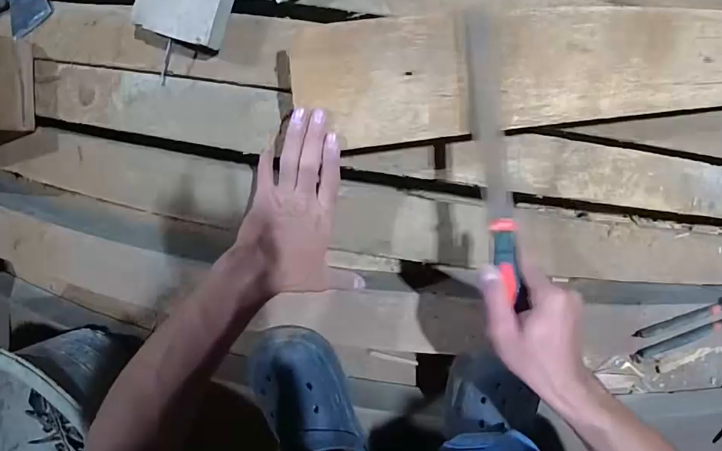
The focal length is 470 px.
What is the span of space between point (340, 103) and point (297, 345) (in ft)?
0.825

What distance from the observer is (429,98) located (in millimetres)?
405

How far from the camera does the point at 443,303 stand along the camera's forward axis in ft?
1.708

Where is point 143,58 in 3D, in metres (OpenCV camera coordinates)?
(-0.260, -0.171, 0.474)

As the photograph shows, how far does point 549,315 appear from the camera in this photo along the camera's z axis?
1.123ft

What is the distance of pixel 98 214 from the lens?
52.5 centimetres

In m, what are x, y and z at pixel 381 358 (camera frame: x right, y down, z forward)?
(0.021, 0.183, 0.640)

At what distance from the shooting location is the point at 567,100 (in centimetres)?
40.1

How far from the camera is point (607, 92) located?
39.5 centimetres

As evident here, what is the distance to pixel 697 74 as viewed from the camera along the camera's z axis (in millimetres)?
386

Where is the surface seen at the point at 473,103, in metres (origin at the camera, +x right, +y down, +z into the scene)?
(0.097, -0.107, 0.395)

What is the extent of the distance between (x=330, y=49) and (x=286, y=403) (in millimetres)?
365

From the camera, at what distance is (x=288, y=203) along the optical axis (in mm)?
424

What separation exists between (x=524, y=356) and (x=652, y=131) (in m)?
0.332

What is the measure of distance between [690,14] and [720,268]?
0.349m

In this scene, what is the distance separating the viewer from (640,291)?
557 mm
